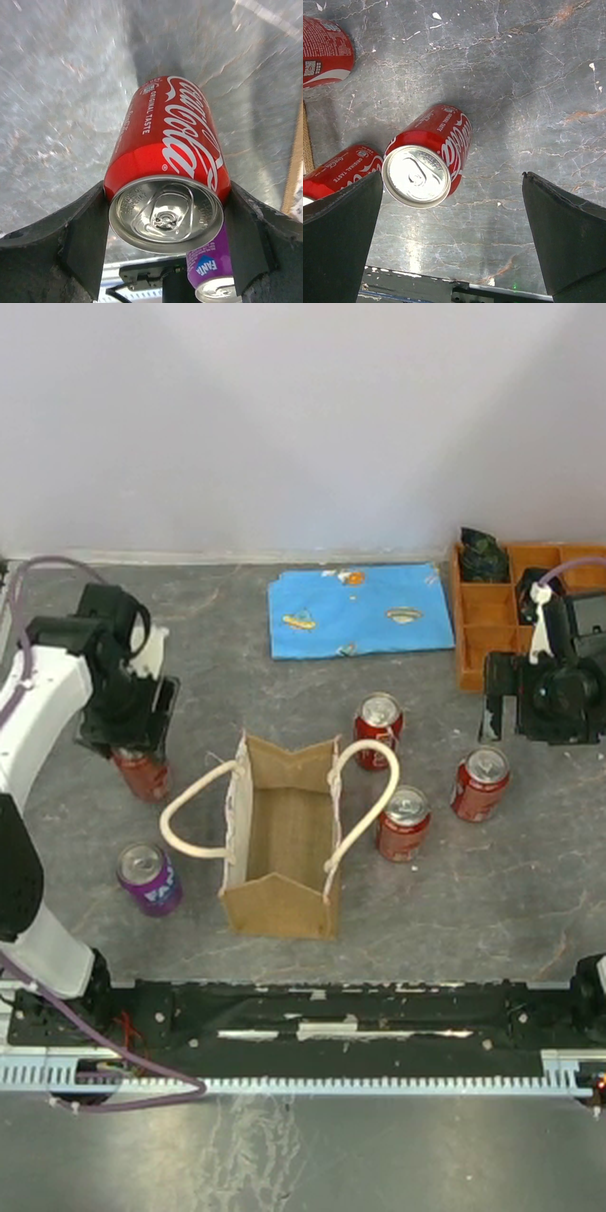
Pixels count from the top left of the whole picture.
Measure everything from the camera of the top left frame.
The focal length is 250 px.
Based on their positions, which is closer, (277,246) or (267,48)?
(277,246)

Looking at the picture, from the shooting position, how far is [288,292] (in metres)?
0.064

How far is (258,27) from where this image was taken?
0.193m

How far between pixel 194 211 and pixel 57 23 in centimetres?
18.3

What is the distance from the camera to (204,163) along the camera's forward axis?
0.114 metres

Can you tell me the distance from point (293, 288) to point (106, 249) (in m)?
0.360

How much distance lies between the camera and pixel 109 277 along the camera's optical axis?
1.423ft

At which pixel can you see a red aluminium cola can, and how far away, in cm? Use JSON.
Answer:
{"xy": [168, 142], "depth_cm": 11.6}

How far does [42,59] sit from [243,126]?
0.650ft

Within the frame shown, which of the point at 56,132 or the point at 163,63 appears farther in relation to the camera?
the point at 56,132

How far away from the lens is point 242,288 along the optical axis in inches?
3.99

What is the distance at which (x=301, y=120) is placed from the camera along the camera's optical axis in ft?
0.770

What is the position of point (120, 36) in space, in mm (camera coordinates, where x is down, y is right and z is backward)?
(-95, -26, -205)

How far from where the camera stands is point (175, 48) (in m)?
0.207

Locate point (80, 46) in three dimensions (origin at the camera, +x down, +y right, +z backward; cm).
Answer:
(-8.9, -5.9, -21.2)

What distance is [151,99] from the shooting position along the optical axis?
15.9cm

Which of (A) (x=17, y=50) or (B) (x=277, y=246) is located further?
(A) (x=17, y=50)

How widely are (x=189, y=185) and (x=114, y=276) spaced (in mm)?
388
